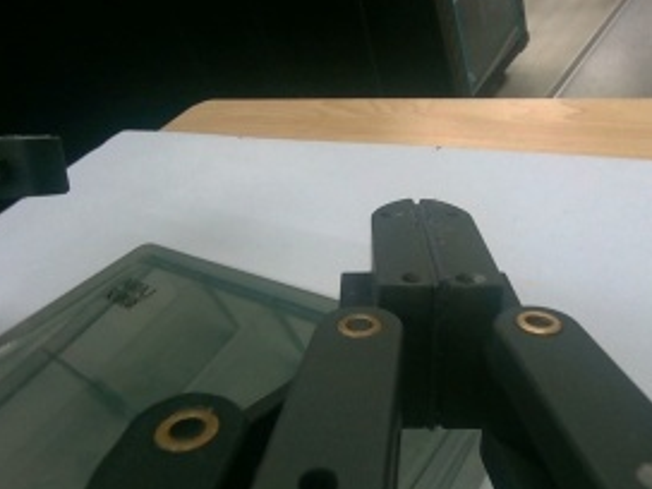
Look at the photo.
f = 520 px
In camera coordinates, the spot at pixel [1, 238] has a depth of 48 centimeters.
The straight-line distance between the spot at pixel [456, 25] and the spot at pixel [444, 46] is 13 centimeters.
Seen from the camera, the spot at pixel [456, 25] lies at a depth of 146 centimeters.
In this image, the depth of the spot at pixel [444, 46] is roughly 138 centimeters.
Seen from the camera, of the spot at pixel [343, 243] and the spot at pixel [619, 197] the further one is the spot at pixel [343, 243].
Measured from the camera, the spot at pixel [451, 87] sits behind the spot at pixel [339, 171] by 107 centimeters.
A string stretched from the spot at pixel [1, 238] to the spot at pixel [451, 87] would measure 123 centimeters.
